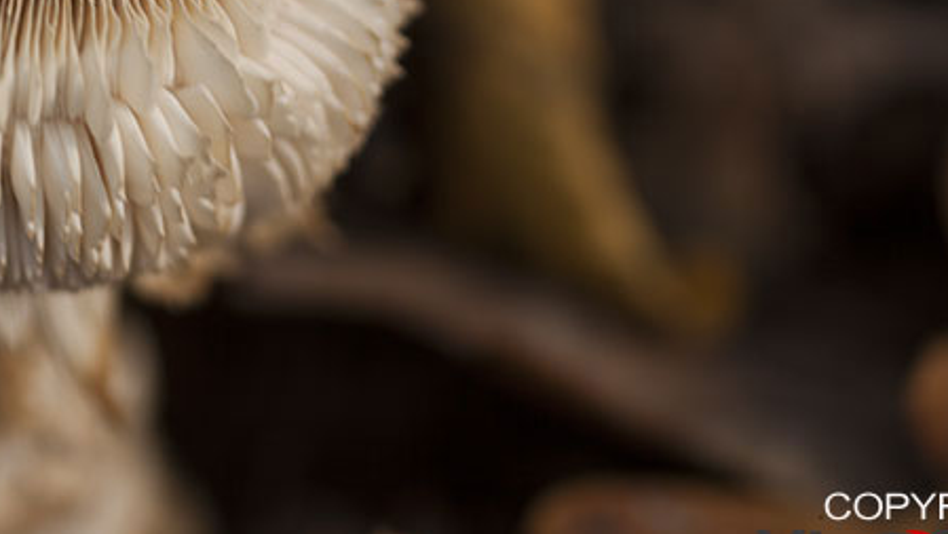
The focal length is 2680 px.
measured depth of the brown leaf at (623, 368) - 19.7 centimeters.
